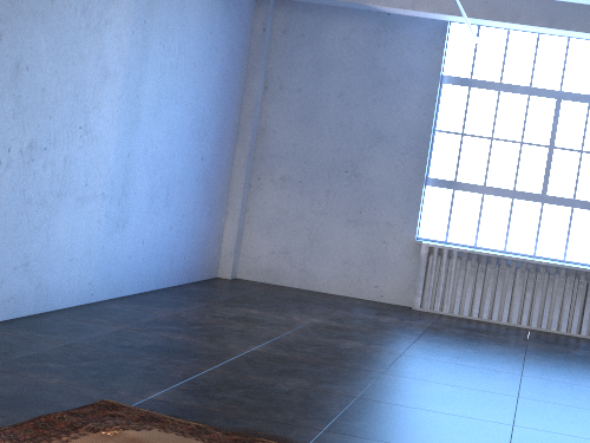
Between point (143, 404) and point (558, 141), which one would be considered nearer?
point (143, 404)

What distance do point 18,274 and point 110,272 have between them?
1791 mm

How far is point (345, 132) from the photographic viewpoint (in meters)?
13.5

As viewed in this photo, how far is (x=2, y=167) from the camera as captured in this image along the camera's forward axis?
26.7 ft

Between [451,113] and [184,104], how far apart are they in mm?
3603

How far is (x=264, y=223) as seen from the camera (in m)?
13.8

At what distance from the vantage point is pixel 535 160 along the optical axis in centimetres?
1304

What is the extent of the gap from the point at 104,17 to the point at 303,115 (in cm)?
459

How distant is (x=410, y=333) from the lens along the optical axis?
10855 mm

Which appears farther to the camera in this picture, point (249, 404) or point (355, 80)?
point (355, 80)

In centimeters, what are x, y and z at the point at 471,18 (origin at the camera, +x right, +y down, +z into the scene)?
(195, -226, 1153)

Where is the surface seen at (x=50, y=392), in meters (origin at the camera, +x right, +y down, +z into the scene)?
(-1.43, 1.01, 6.31)

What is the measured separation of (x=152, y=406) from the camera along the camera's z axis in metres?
6.28

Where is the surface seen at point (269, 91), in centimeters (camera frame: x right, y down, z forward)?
(-32, -168, 1374)

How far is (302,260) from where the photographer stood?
1366 cm

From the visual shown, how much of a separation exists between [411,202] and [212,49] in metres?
3.16

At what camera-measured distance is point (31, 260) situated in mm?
8787

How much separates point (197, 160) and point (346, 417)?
20.2 feet

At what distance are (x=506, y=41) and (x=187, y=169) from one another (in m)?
4.38

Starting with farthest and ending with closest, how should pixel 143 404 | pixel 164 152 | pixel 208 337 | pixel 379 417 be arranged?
1. pixel 164 152
2. pixel 208 337
3. pixel 379 417
4. pixel 143 404

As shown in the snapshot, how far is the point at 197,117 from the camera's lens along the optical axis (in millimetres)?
12066

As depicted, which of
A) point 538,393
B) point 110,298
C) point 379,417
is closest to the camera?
point 379,417

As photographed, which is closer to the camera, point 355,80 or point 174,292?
point 174,292
